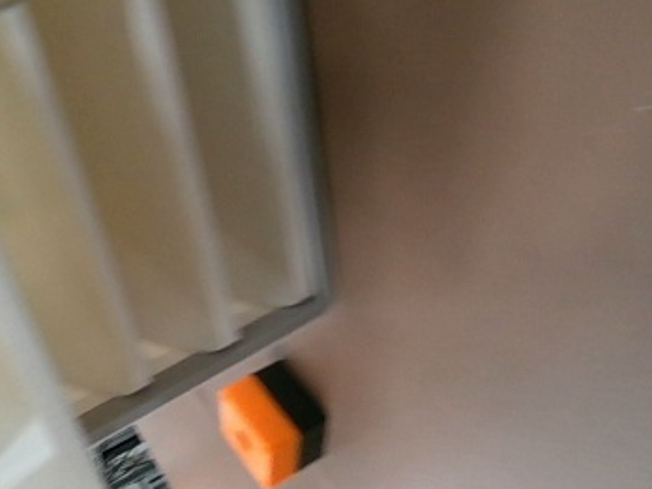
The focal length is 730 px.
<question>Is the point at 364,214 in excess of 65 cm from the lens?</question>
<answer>No</answer>
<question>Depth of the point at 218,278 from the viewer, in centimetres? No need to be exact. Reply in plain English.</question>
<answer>The estimated depth of the point at 218,278 from the camera is 47 cm.</answer>
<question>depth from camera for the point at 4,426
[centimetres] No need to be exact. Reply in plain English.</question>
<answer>The point at 4,426 sits 30 cm from the camera.</answer>
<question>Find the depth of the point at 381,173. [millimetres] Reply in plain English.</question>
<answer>The distance between the lens and the point at 381,173 is 420 mm.</answer>
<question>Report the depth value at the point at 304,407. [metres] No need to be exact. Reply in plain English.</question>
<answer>The point at 304,407 appears at a camera distance of 0.63 m.</answer>
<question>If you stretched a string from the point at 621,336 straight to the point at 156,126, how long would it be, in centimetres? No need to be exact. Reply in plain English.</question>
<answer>The estimated distance from the point at 156,126 to the point at 621,336 is 27 cm.</answer>
